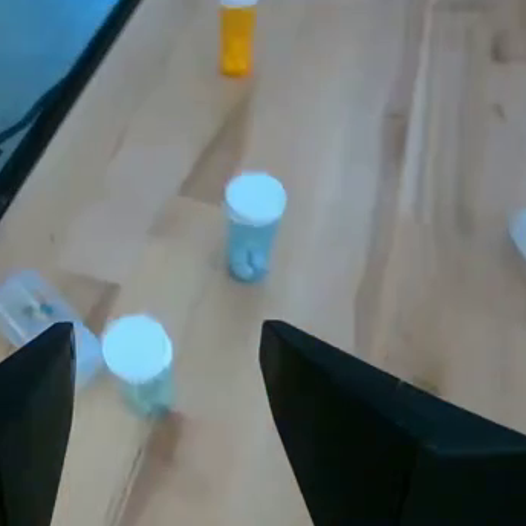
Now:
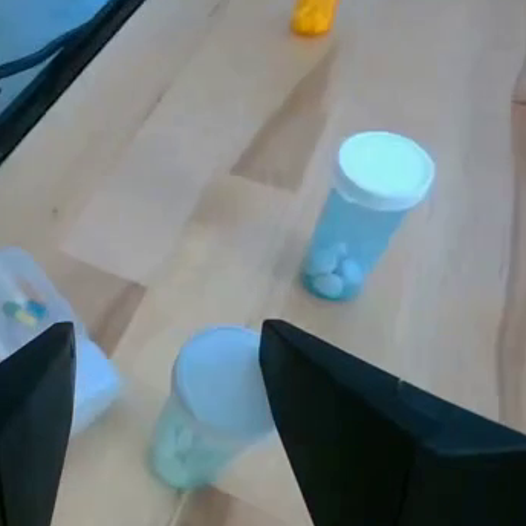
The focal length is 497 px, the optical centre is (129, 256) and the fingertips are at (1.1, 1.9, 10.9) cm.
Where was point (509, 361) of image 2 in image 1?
[364, 311]
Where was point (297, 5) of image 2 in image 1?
[222, 50]
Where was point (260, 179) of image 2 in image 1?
[198, 198]
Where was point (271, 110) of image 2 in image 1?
[205, 142]
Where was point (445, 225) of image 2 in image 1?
[328, 219]
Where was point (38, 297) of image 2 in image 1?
[47, 301]
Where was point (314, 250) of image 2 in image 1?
[232, 248]
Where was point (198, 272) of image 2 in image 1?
[157, 271]
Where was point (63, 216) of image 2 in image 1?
[59, 241]
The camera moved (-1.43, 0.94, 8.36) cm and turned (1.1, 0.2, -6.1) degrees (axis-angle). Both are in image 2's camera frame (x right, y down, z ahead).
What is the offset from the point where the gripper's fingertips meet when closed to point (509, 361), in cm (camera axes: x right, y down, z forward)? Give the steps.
Same point in image 1: (364, 311)
Lens distortion: small
Without the rotation = (364, 311) rotated by (-1.1, -0.2, 6.1) degrees = (355, 345)
Parallax in x = 355 - 509 = -154 px
Pixels from centre = 355 - 129 = 226 px
Depth = (focal length * move right - pixels from centre * move ahead) / parallax = (497 * (-1.43) - 226 * 8.36) / (-154) = (-710.71 - 1889.36) / (-154) = -2600.07 / (-154) = 16.9 cm
Right of the camera: about 13.1 cm
Down from the camera: about 3.6 cm
From the fingertips = (right, down, depth) - fingertips = (13.1, 3.6, 16.9) - (1.1, 1.9, 10.9) = (12.0, 1.7, 6.0) cm
Would closing now pinch that exact spot? no
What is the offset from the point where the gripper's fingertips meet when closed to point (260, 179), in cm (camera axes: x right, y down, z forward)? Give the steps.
Same point in image 1: (198, 198)
Lens distortion: small
Without the rotation = (198, 198) rotated by (-1.1, -0.2, 6.1) degrees = (201, 215)
Parallax in x = 201 - 260 = -59 px
Pixels from centre = 201 - 129 = 72 px
Depth = (focal length * move right - pixels from centre * move ahead) / parallax = (497 * (-1.43) - 72 * 8.36) / (-59) = (-710.71 - 601.92) / (-59) = -1312.63 / (-59) = 22.2 cm
Right of the camera = (x - centre x) * depth / focal length = (260 - 129) * 22.2 / 497 = 5.9 cm
Down from the camera = (y - centre y) * depth / focal length = (179 - 256) * 22.2 / 497 = -3.4 cm
From the fingertips = (right, down, depth) - fingertips = (5.9, -3.4, 22.2) - (1.1, 1.9, 10.9) = (4.8, -5.3, 11.3) cm
Would closing now pinch that exact spot? no
